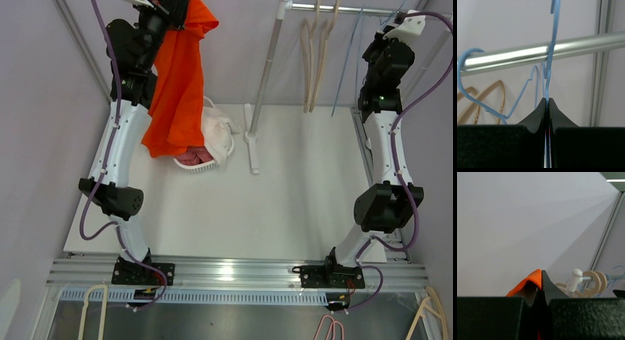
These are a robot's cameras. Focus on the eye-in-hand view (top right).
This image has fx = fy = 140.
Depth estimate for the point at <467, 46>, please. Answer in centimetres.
The camera is 32 centimetres from the point at <467, 46>.
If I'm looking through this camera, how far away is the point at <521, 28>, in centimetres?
Depth: 33 centimetres.
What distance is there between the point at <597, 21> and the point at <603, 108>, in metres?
I'd say 0.30 metres.
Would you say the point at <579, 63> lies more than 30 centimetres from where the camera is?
yes
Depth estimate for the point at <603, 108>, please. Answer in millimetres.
The camera is 490 millimetres from the point at <603, 108>.
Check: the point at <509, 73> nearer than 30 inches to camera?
yes
